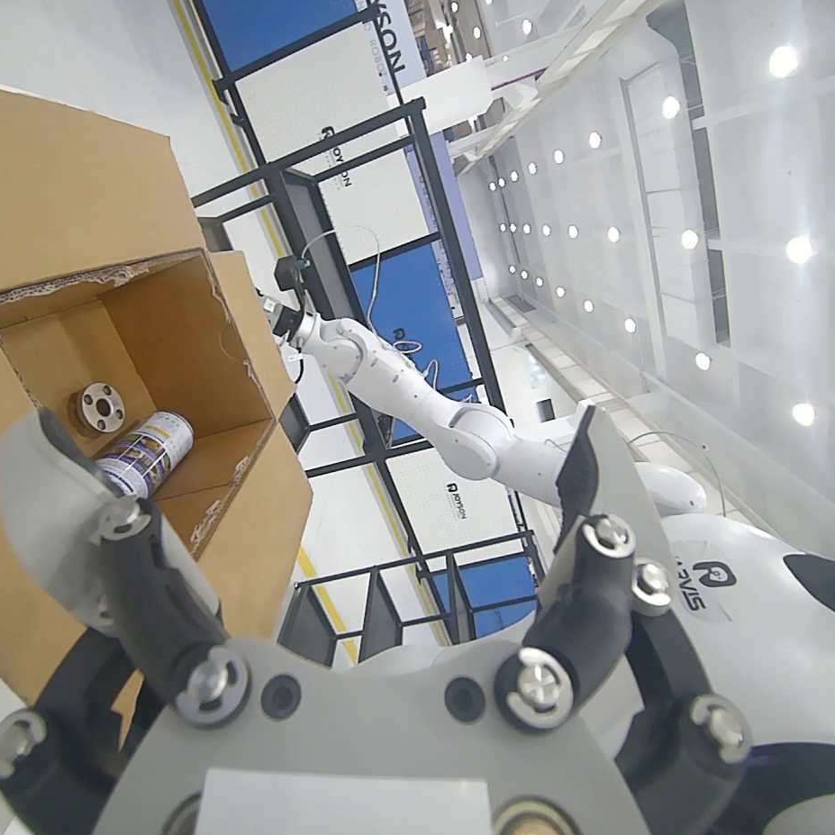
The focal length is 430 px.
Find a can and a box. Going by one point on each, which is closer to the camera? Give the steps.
Can: pixel (150, 449), depth ≈ 46.0 cm
Box: pixel (70, 225), depth ≈ 29.9 cm
Depths: 29.9 < 46.0
Answer: box
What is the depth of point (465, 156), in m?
6.01
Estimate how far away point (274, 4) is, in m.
2.61
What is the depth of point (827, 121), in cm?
299.1
